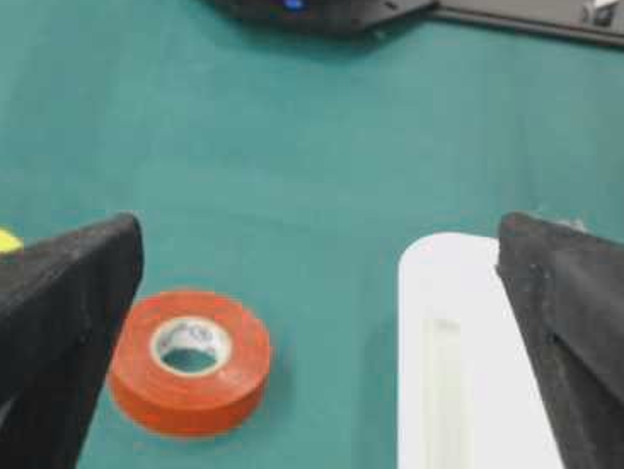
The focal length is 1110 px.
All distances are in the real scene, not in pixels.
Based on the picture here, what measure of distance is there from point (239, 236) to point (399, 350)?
126mm

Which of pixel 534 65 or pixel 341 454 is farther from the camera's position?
pixel 534 65

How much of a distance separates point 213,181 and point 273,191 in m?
0.033

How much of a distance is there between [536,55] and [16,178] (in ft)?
1.205

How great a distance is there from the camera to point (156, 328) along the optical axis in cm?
48.8

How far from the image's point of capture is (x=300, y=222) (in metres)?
0.586

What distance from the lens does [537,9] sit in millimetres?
802

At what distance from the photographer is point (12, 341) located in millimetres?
111

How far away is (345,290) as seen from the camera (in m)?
0.552

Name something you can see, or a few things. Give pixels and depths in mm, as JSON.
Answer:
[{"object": "red roll", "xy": [190, 403], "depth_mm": 461}, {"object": "case", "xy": [462, 422], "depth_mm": 498}]

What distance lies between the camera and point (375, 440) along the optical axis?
0.485 meters

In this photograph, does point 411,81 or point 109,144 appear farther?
point 411,81

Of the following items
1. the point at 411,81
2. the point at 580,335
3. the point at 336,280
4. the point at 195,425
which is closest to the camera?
the point at 580,335

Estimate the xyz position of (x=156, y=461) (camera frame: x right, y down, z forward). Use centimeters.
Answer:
(-6.4, 9.3, 46.0)

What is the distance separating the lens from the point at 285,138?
0.638m

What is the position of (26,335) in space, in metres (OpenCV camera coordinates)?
(-0.029, 0.010, 0.114)

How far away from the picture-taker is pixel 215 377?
1.556 ft

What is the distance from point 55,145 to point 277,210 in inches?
4.95
